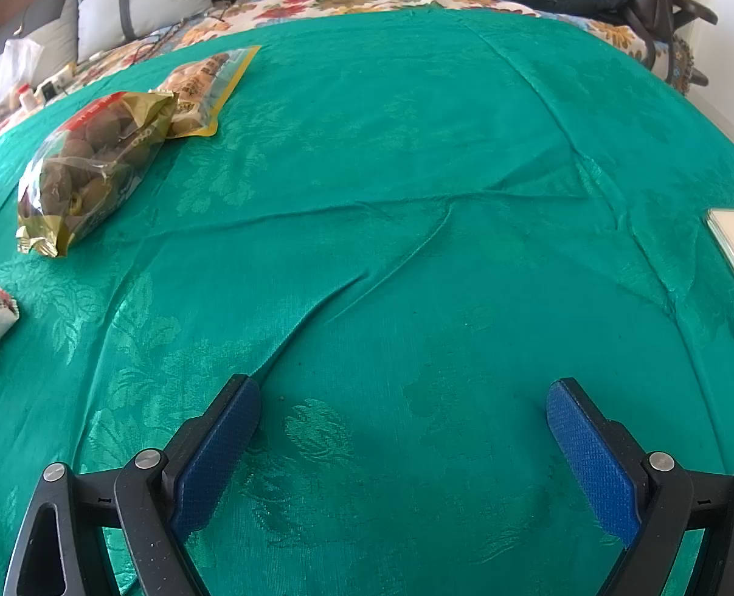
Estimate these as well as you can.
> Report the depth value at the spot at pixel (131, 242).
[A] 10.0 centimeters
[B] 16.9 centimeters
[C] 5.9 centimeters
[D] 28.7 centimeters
[B]
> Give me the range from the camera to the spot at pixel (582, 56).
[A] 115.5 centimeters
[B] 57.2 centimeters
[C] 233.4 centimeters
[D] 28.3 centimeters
[D]
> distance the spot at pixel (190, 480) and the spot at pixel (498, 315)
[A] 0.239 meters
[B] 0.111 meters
[B]
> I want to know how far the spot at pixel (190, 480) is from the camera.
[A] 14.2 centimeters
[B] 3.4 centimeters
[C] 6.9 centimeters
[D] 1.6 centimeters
[C]
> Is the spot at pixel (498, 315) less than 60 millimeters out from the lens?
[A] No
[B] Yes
[A]
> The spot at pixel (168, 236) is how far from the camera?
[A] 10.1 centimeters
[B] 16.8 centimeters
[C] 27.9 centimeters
[B]
